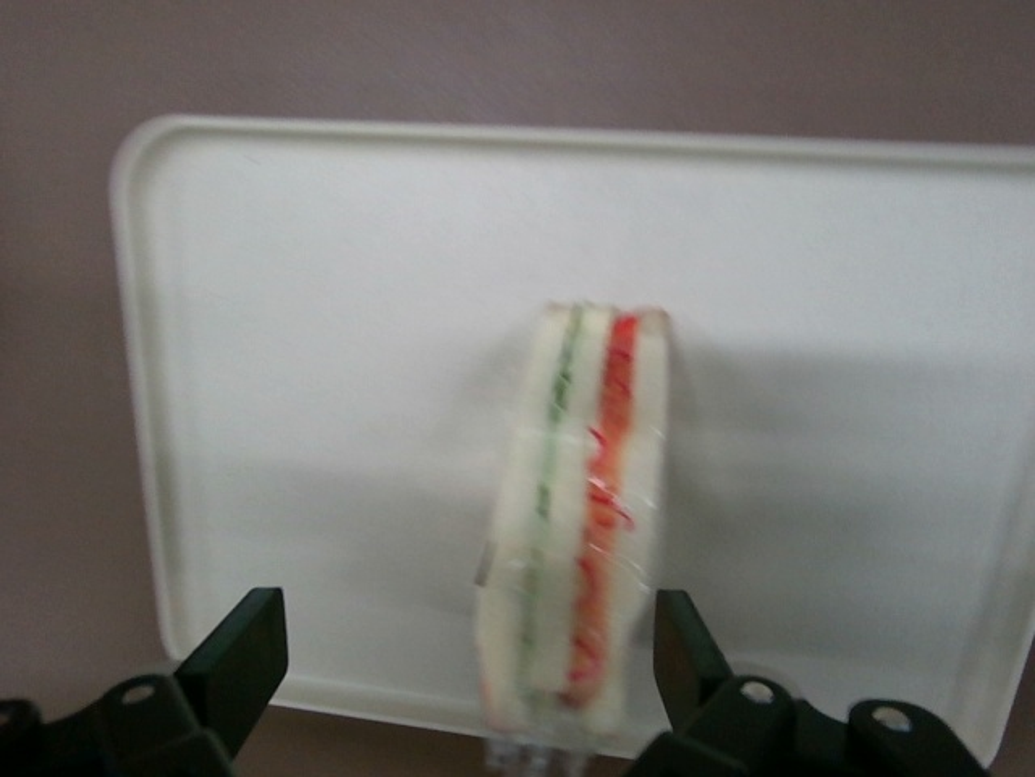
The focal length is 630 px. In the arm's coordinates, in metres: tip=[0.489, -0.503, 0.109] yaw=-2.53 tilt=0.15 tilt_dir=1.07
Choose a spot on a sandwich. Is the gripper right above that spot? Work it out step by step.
Sandwich: at (579, 518)
Going straight down, the gripper lands at: (491, 555)
Error right in the image: about 0.027 m
Error up in the image: about 0.010 m
Image right, in the arm's axes = (cos(yaw), sin(yaw)) = (cos(-2.53), sin(-2.53)) = (-0.819, -0.574)
Image up, in the arm's axes = (-sin(yaw), cos(yaw)) = (0.574, -0.819)
Move = error right * image right + error up * image up = 0.027 * (-0.819, -0.574) + 0.010 * (0.574, -0.819) = (-0.016, -0.024) m
Target = tip + move = (0.489, -0.503) + (-0.016, -0.024) = (0.473, -0.527) m
Length of the move = sqrt((-0.016)^2 + (-0.024)^2) = 0.029 m
Lined up (within 0.02 m)? 0.029 >= 0.02, so no
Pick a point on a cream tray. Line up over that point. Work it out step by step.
Cream tray: at (324, 324)
Going straight down, the gripper lands at: (491, 555)
Error right in the image: about -0.084 m
Error up in the image: about 0.059 m
Image right, in the arm's axes = (cos(yaw), sin(yaw)) = (cos(-2.53), sin(-2.53)) = (-0.819, -0.574)
Image up, in the arm's axes = (-sin(yaw), cos(yaw)) = (0.574, -0.819)
Move = error right * image right + error up * image up = -0.084 * (-0.819, -0.574) + 0.059 * (0.574, -0.819) = (0.103, 0.000) m
Target = tip + move = (0.489, -0.503) + (0.103, 0.000) = (0.592, -0.503) m
Length of the move = sqrt(0.103^2 + 0.000^2) = 0.103 m
Lined up already (within 0.02 m)? 0.103 >= 0.02, so no
